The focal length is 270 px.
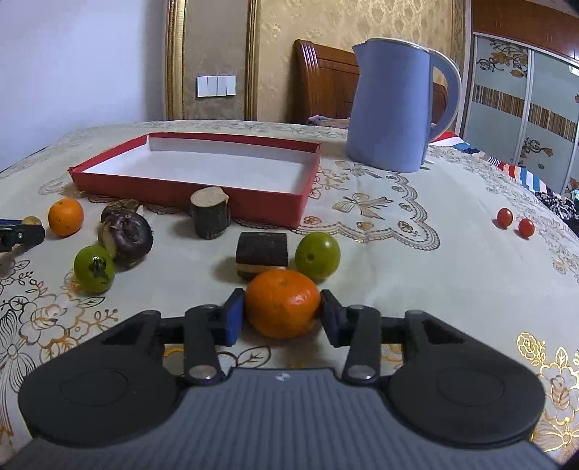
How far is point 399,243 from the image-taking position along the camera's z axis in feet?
0.765

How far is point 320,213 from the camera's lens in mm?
276

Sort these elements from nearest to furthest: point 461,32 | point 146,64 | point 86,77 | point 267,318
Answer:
point 267,318
point 86,77
point 146,64
point 461,32

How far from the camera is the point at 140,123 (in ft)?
2.396

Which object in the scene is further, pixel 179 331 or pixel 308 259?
pixel 308 259

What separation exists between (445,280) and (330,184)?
0.643 ft

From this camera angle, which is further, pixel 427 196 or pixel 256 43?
pixel 256 43

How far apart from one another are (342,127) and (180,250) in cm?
105.3

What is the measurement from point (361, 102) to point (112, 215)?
0.416m

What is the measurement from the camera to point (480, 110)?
8.165ft

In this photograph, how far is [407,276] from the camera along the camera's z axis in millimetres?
195

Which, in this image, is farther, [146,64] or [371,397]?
[146,64]

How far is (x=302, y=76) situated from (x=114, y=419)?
1.366 m

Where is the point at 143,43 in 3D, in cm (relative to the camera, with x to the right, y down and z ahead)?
(-55.8, -75.4, 79.4)

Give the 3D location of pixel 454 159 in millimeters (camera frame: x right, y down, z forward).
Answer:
(433, -174, 559)

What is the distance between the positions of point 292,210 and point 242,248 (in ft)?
0.256

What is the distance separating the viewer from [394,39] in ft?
1.071

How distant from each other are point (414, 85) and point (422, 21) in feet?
6.885

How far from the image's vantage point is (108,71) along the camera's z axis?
771mm

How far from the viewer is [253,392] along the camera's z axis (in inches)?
1.98

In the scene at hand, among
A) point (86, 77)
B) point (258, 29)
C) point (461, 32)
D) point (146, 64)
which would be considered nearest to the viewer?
point (86, 77)

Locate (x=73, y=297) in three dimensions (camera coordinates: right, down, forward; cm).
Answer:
(-15.0, 4.9, 14.8)

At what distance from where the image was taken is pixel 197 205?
21.5 centimetres
